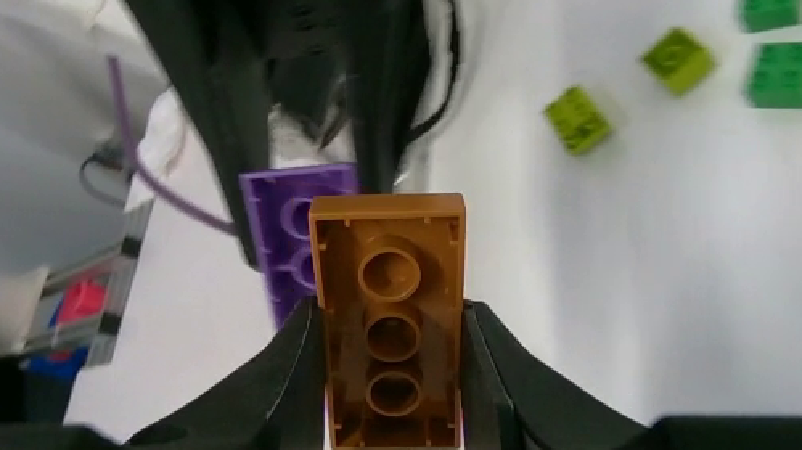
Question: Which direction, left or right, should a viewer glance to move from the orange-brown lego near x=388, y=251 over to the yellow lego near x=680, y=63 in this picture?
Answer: right

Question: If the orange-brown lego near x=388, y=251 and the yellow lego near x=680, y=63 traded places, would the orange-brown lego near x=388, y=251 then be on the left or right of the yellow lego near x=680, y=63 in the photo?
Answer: right

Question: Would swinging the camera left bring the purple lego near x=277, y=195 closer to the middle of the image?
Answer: yes

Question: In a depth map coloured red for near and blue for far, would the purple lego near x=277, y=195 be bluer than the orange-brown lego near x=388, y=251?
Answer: yes

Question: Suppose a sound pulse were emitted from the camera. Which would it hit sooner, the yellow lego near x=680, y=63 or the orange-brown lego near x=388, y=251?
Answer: the orange-brown lego

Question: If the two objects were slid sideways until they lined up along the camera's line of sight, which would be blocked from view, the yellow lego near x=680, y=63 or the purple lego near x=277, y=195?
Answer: the yellow lego

